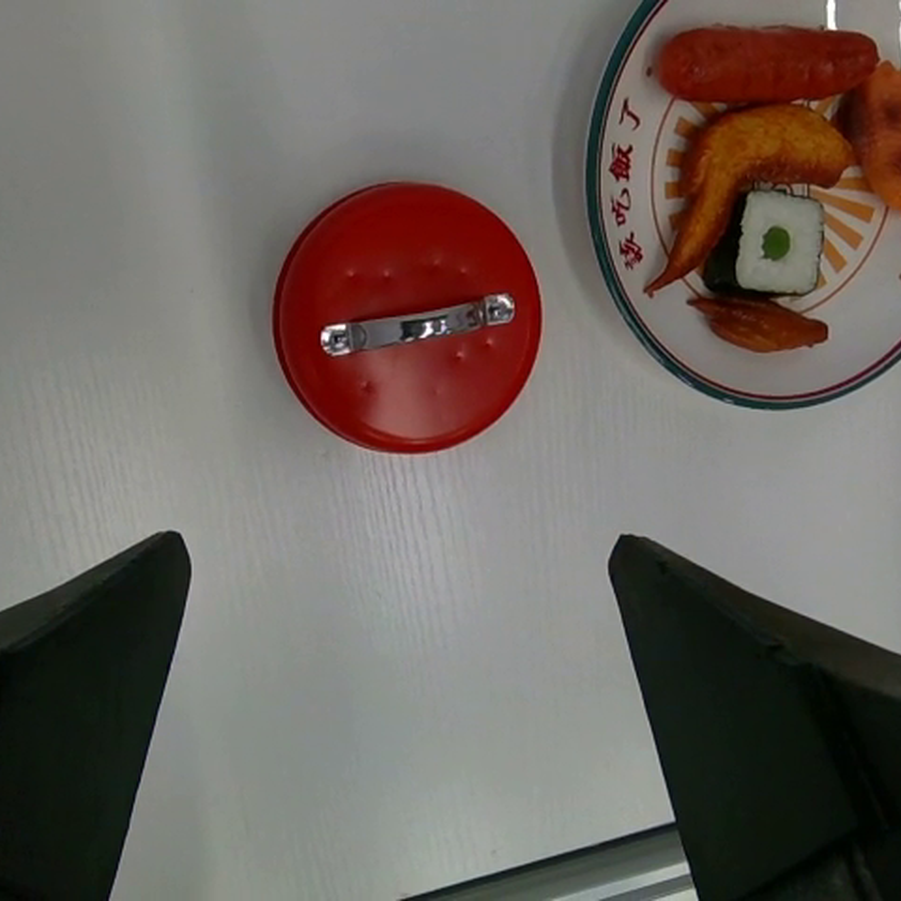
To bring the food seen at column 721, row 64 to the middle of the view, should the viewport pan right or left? right
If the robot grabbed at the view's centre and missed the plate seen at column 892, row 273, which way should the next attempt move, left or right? right
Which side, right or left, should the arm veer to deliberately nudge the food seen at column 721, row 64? right
